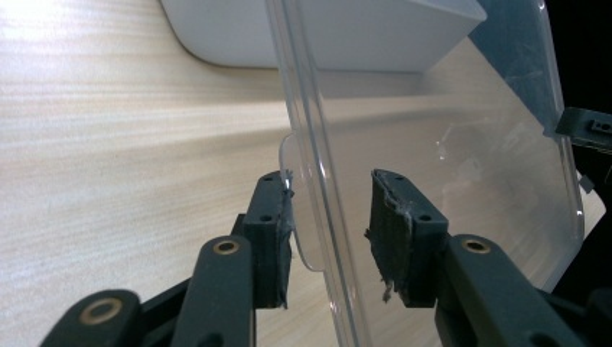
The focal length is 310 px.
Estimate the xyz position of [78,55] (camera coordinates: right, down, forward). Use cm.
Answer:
(-12.3, -6.4, 16.7)

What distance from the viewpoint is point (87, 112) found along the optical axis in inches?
6.06

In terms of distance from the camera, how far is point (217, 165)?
17.5 cm

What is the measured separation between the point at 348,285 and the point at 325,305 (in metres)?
0.080

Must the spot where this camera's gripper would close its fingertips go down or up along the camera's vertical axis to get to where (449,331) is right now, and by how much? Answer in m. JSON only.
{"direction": "down", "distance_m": 0.027}

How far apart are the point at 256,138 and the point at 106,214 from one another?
9.4cm

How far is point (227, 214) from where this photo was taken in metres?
0.163

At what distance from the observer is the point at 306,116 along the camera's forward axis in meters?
0.116

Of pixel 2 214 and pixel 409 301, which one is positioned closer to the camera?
pixel 409 301

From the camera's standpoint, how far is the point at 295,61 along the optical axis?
5.00 inches

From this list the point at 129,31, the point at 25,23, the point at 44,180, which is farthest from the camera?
the point at 129,31

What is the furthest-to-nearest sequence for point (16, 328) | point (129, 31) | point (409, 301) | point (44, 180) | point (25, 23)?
point (129, 31) > point (25, 23) > point (44, 180) > point (16, 328) > point (409, 301)

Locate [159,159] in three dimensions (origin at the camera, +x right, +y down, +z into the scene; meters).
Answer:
(-0.075, -0.007, 0.160)

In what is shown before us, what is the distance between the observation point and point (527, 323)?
49 millimetres

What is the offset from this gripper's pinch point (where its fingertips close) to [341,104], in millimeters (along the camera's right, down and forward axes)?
(8, -42, 44)

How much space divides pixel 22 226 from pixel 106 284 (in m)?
0.038

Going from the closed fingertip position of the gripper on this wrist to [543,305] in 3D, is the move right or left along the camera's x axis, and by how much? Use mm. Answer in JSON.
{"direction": "right", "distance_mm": 31}

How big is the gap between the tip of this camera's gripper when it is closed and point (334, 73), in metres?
0.078

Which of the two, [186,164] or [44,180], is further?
[186,164]

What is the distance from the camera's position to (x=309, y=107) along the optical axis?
0.386 feet

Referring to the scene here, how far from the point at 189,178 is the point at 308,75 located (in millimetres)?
83

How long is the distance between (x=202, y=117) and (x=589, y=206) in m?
0.529

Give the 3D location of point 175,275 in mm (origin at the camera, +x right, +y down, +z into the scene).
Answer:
(-57, 44, 137)

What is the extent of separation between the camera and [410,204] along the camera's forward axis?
83 mm

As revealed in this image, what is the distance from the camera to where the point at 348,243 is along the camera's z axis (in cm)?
9.9

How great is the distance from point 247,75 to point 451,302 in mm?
199

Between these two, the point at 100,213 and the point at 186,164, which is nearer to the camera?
the point at 100,213
